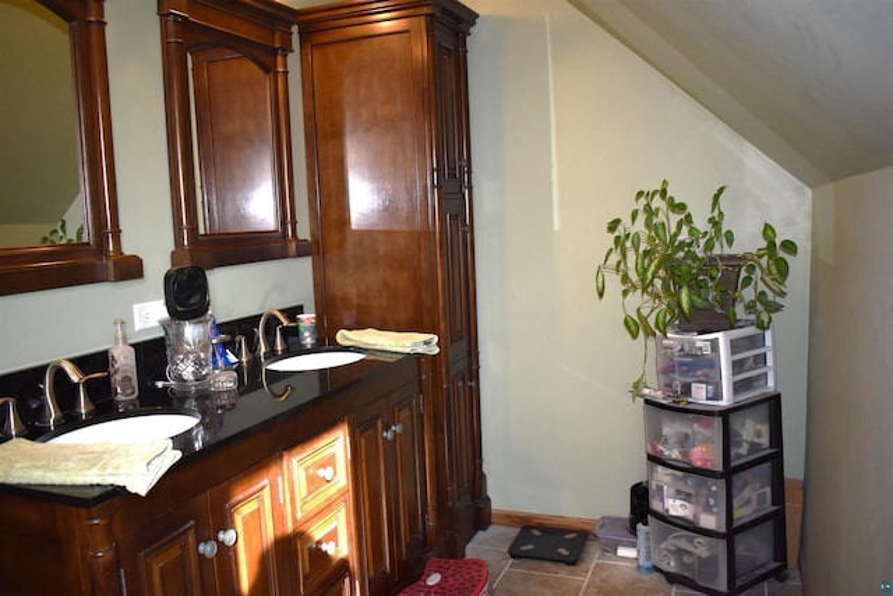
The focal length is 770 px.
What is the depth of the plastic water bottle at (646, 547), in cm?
302.0
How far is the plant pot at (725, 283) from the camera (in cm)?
277.0
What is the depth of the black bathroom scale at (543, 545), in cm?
327.5
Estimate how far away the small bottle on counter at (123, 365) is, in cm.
214.8
